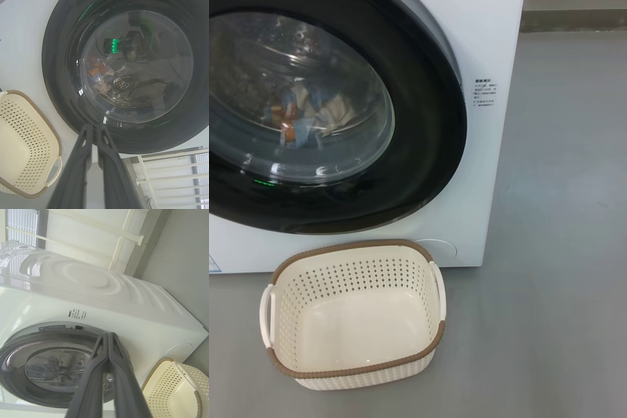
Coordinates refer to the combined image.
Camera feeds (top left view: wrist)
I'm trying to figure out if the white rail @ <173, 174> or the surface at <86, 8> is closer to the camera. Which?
the surface at <86, 8>
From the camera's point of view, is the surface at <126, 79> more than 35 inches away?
nope
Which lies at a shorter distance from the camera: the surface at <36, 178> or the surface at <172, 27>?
the surface at <172, 27>
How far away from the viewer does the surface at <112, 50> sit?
approx. 15.4 inches
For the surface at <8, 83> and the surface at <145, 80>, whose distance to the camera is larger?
the surface at <8, 83>
